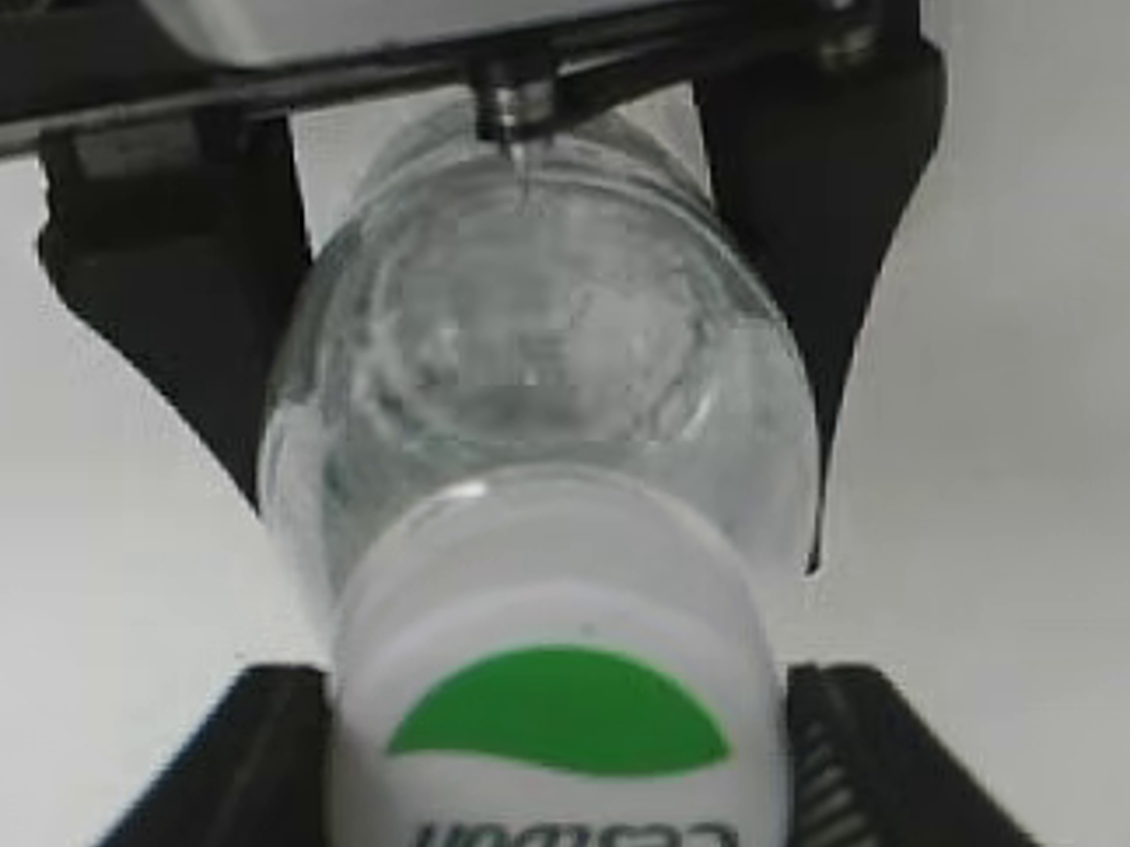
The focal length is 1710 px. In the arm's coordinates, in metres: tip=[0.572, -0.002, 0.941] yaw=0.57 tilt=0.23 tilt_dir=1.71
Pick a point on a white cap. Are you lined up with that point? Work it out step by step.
White cap: pixel (554, 799)
Spot straight below the gripper: (561, 793)
Offset right in the picture: about -0.001 m
Offset up in the picture: about 0.003 m
Picture right, in the arm's axes = (cos(yaw), sin(yaw)) = (cos(0.57), sin(0.57)) = (0.842, 0.540)
Picture up, in the arm's axes = (-sin(yaw), cos(yaw)) = (-0.540, 0.842)
Move = offset right * picture right + offset up * picture up = -0.001 * (0.842, 0.540) + 0.003 * (-0.540, 0.842) = (-0.002, 0.002) m
New position = tip + move = (0.572, -0.002) + (-0.002, 0.002) = (0.570, 0.000) m
Distance to move = sqrt((-0.002)^2 + 0.002^2) = 0.003 m
Lined up (within 0.02 m)? 0.003 < 0.02, so yes
